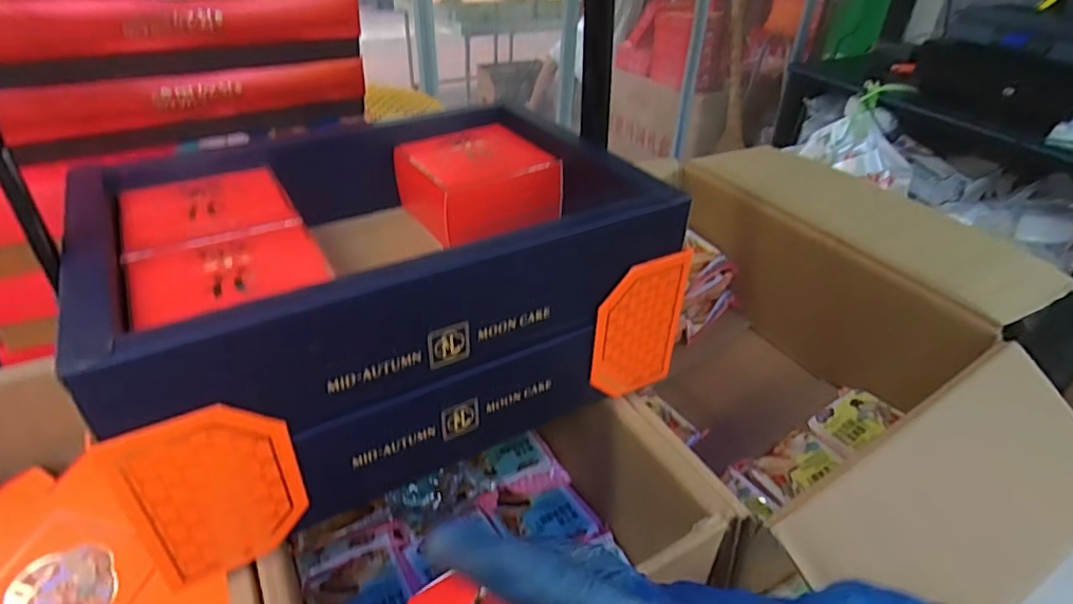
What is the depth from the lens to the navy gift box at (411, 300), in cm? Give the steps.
Edge pixels: (59, 320), (688, 220)
Physical span across the view ≈ 46.3 cm
Apparent span = sqrt((688 - 59)^2 + (320 - 220)^2) = 637 px
Focal length ≈ 600 px
Distance from the camera = focal length * physical span / apparent span = 600 * 46.3 / 637 = 43.6 cm
